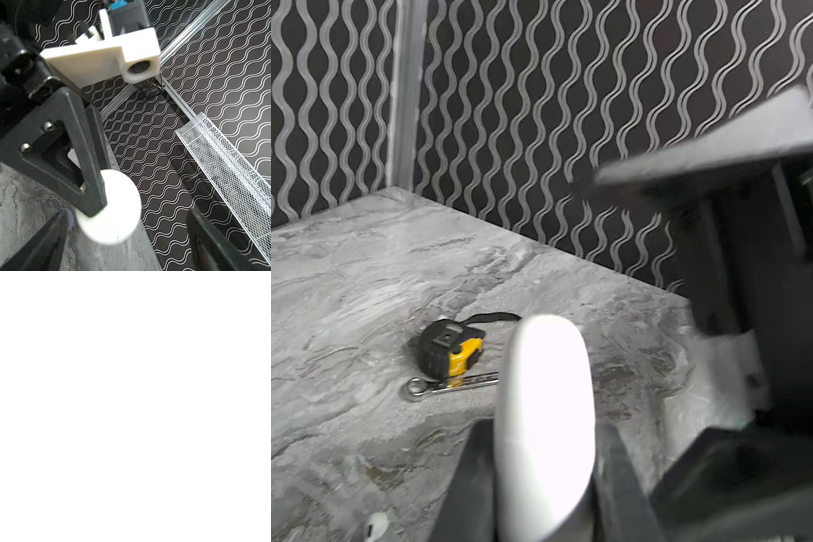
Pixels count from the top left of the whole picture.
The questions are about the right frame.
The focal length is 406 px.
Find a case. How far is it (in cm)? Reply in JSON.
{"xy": [544, 378], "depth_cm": 8.3}
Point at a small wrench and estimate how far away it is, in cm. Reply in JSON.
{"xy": [451, 385], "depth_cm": 42.8}
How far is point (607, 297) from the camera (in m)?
0.66
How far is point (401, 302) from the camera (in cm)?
53.4
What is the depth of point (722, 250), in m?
0.16
